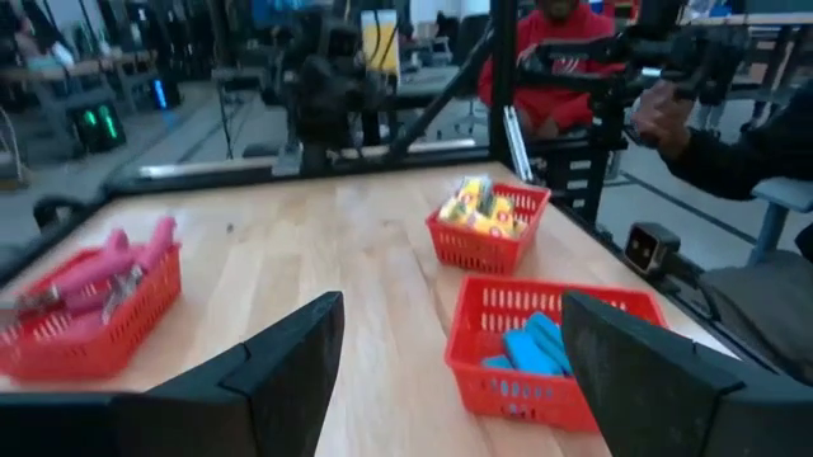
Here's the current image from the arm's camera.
<question>What is the depth gap between the gripper fingertips and the blue block near (531, 361), along the approach direction only? Answer in meters.</question>
<answer>0.167 m</answer>
<question>Per the end effector's camera, does it need to go up or down to point at the blue block near (531, 361)?</question>
<answer>down</answer>
<question>Tell me the end-effector-frame translation to the tool basket near (512, 394). Answer in meters.</question>
<answer>right: 0.058 m, then down: 0.141 m, then forward: 0.126 m</answer>
<question>Is the blue block near (531, 361) further left than the gripper is? (Y/N)</question>
<answer>N</answer>
